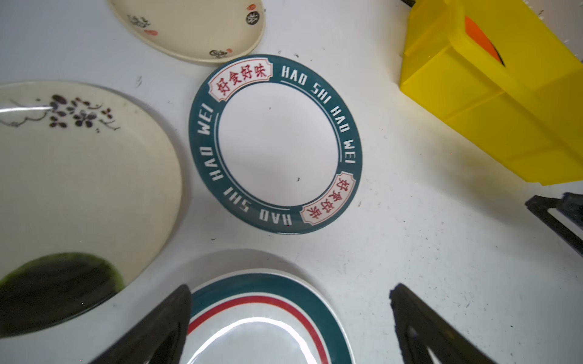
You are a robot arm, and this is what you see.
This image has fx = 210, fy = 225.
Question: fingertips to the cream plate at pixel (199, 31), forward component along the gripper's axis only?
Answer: 19.8 cm

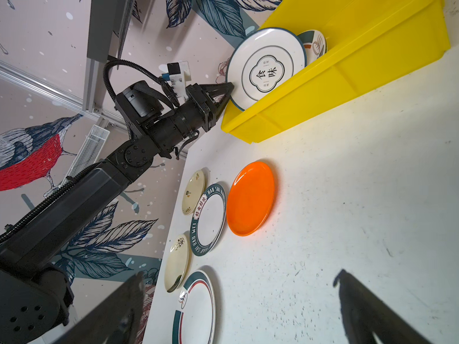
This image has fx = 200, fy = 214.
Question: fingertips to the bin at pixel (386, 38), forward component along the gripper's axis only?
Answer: 19.3 cm

